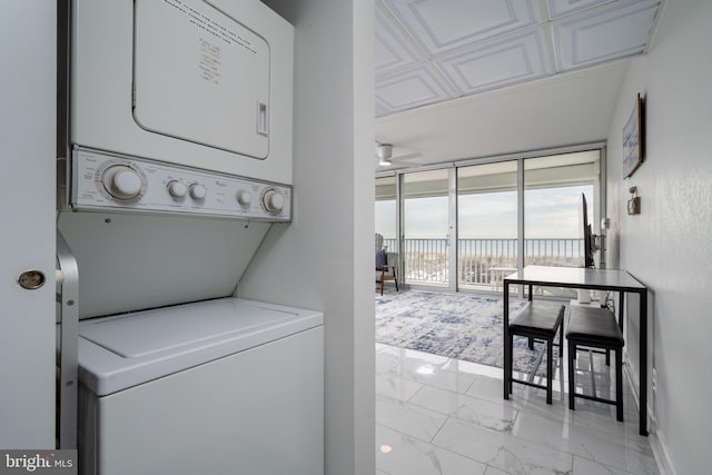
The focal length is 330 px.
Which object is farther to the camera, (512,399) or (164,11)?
(512,399)

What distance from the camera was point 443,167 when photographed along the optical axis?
579 cm

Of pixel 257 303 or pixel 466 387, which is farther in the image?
pixel 466 387

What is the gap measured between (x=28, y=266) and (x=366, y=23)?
1112 mm

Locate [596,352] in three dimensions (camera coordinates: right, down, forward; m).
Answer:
(2.05, 0.97, 2.78)

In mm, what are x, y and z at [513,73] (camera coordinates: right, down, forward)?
(1221, -1269, 2537)

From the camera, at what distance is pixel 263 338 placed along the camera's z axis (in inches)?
33.5

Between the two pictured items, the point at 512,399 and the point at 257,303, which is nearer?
the point at 257,303

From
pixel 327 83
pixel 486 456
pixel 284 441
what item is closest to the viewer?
pixel 284 441

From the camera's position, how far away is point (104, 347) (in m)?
0.72

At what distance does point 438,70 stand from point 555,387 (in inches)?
95.9

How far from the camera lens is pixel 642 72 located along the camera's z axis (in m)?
2.12

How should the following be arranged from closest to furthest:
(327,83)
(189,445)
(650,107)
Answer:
(189,445)
(327,83)
(650,107)

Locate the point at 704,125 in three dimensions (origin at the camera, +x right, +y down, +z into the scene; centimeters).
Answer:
(120, -39, 112)

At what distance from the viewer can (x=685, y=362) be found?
1.27 m

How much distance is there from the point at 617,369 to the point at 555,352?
119 cm

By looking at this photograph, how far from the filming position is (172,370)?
67cm

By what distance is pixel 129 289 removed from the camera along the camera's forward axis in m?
1.01

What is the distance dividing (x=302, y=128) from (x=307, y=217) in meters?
0.31

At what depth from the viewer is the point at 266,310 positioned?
1110 millimetres

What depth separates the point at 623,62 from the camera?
2387 millimetres

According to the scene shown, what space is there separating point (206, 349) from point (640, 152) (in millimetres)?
2554

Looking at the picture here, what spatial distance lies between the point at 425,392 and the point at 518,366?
89 centimetres
